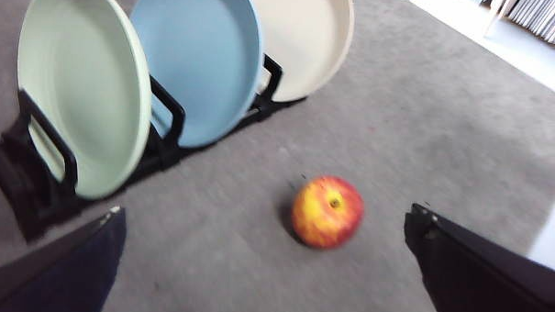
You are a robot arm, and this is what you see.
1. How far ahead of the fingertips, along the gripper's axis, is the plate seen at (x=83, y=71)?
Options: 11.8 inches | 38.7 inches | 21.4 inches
11.8 inches
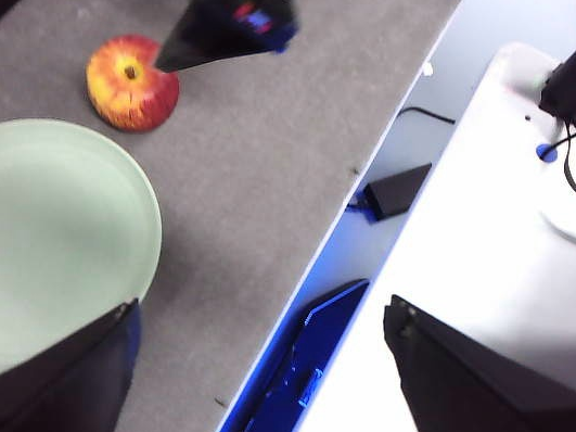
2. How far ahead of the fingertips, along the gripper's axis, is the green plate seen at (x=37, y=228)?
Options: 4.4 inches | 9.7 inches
9.7 inches
